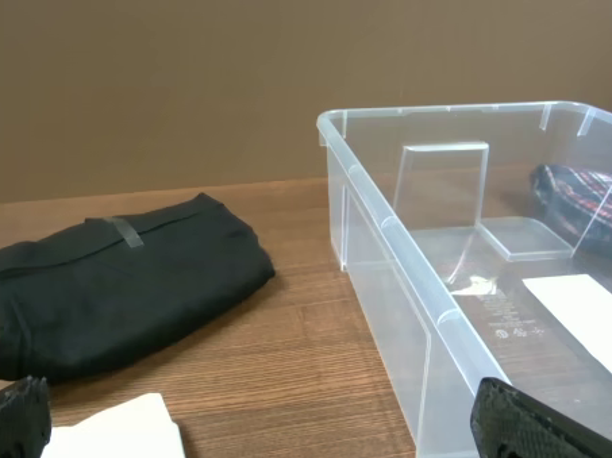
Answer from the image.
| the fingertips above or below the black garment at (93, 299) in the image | below |
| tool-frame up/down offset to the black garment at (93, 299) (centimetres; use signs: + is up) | -11.7 |
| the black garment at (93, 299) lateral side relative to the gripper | left |
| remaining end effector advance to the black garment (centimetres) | 21.7 |
